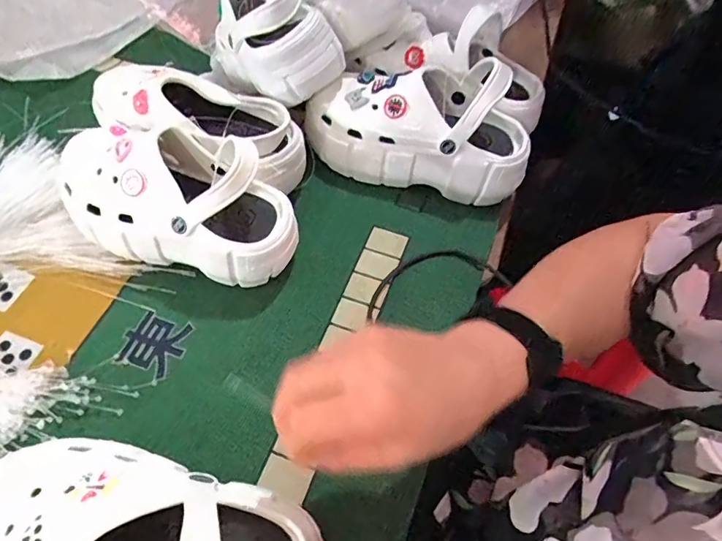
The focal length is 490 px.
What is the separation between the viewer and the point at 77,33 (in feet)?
2.16

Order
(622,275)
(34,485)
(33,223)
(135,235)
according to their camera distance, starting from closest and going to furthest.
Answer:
(34,485) → (622,275) → (135,235) → (33,223)

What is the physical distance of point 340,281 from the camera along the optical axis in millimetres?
485

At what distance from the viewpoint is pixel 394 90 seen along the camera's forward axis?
493 millimetres

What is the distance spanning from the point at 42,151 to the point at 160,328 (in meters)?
0.27

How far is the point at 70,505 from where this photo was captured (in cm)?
29.1

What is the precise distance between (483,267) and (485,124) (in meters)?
0.16

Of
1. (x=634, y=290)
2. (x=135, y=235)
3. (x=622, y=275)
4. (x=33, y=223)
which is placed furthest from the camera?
(x=33, y=223)

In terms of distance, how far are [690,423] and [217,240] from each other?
0.36m

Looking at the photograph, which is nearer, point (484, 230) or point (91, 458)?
point (91, 458)

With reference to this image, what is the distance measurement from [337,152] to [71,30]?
43.9 centimetres

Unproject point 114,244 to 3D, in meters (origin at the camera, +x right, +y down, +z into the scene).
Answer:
(-0.232, -0.024, 0.457)

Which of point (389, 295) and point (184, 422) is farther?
point (389, 295)

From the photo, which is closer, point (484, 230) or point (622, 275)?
point (622, 275)

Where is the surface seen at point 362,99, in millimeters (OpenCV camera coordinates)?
(1, -180, 511)

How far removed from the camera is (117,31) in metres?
0.66

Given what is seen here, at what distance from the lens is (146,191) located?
0.43m

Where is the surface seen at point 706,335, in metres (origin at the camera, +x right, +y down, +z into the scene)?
(0.225, 0.042, 0.317)

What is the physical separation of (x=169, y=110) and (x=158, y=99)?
0.046 ft

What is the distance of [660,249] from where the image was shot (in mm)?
328

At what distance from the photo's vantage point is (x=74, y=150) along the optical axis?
45.7 centimetres

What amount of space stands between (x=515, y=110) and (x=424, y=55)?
117 mm

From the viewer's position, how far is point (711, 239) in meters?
0.31
